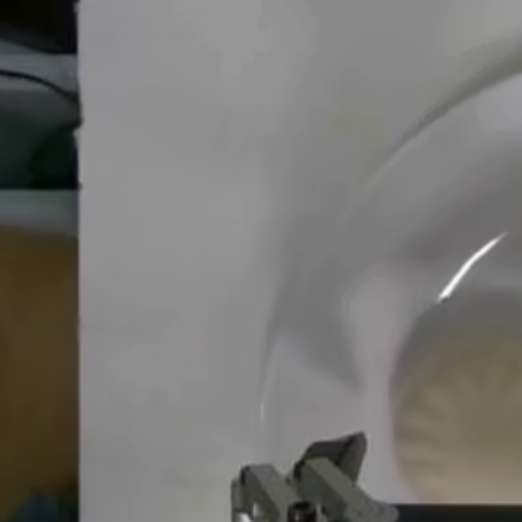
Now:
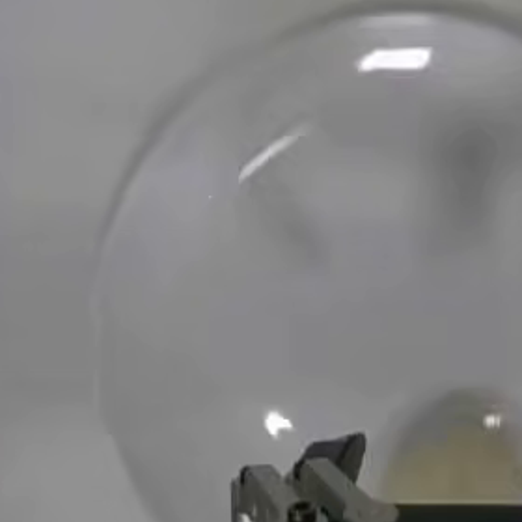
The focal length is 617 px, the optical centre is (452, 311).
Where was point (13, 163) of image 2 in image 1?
[177, 203]
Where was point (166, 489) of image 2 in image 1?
out of view
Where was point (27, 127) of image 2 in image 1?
[192, 159]
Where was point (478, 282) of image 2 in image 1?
out of view
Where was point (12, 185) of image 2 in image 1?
[175, 230]
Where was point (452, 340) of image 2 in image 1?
out of view
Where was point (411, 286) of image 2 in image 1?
out of view
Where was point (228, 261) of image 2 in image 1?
[426, 327]
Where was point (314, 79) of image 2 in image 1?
out of view
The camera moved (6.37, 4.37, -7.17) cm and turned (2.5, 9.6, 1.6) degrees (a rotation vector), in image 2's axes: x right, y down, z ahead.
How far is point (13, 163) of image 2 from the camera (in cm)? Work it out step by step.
Same point in image 1: (177, 203)
Lens distortion: too large to triangulate
Depth ≈ 30.5 cm
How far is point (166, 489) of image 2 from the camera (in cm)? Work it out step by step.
Same point in image 1: out of view, so can't triangulate
Depth ≈ 31.8 cm
